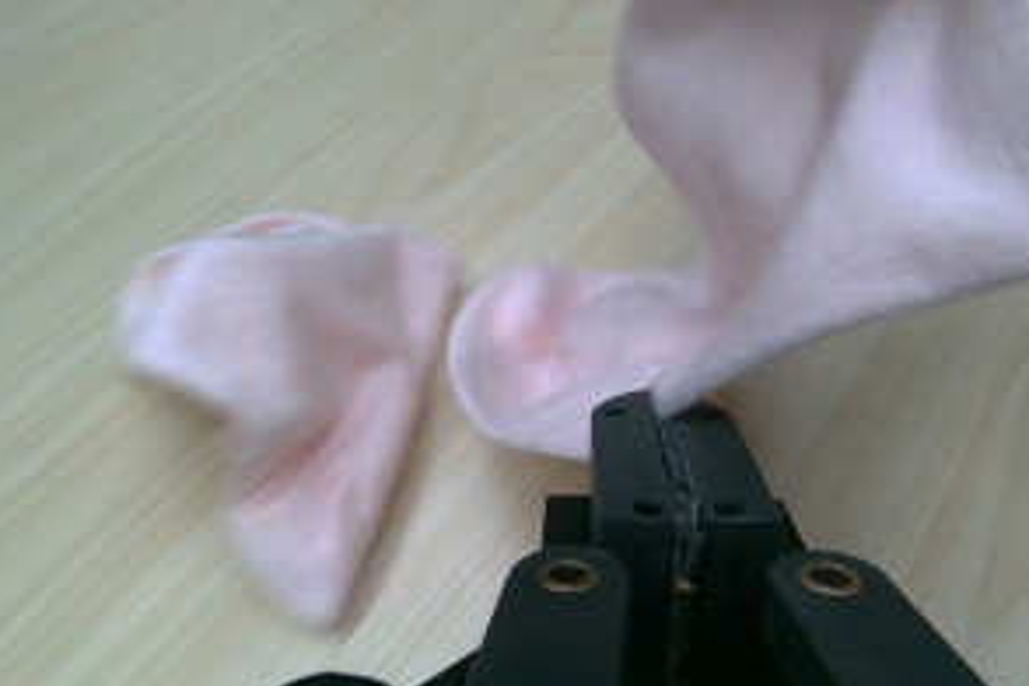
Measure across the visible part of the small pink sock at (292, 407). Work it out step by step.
Real span ≈ 5.4 cm
Endpoints: (128, 354), (404, 443)
Span in the image = √((404 − 128)² + (443 − 354)²) = 290 px
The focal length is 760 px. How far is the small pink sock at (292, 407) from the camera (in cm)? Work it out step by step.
Distance from the camera = focal length × real span ÷ span in the image = 760 × 5.4 ÷ 290 = 14.2 cm
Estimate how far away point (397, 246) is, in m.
0.187
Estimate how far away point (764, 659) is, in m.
0.079
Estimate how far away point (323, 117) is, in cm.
26.1
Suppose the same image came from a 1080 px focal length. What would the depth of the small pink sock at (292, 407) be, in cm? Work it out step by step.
Distance from the camera = focal length × real span ÷ span in the image = 1080 × 5.4 ÷ 290 = 20.1 cm
